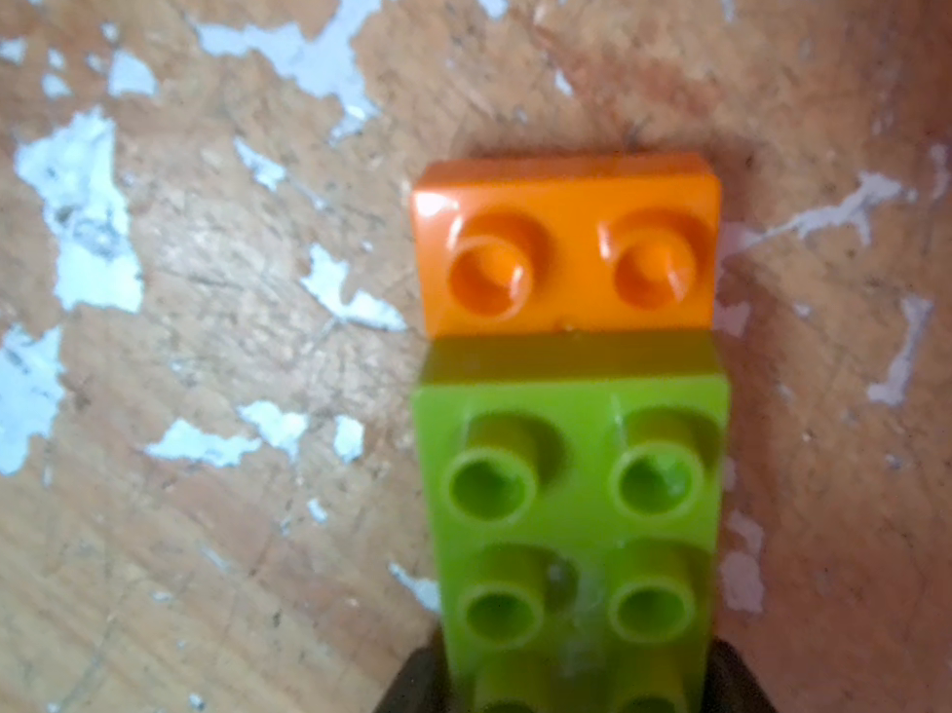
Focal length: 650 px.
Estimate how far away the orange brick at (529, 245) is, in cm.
7.1
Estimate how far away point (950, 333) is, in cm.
8.7
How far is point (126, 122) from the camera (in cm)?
7.9
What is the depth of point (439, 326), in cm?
7.6
